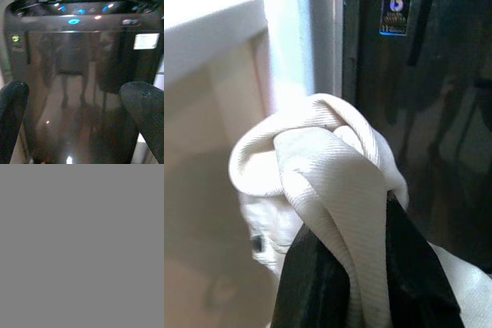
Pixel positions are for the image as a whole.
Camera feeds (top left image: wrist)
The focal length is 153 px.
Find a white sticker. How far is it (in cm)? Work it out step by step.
Location: (146, 41)
Edges: (134, 41), (157, 41)
Span in the image = 157 - 134 = 23 px
Actual span ≈ 6.6 cm
Depth = focal length · actual span / span in the image = 153 · 6.6 / 23 = 43.9 cm
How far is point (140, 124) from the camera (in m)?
0.084
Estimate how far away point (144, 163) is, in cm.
70.5
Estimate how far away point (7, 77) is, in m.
0.640
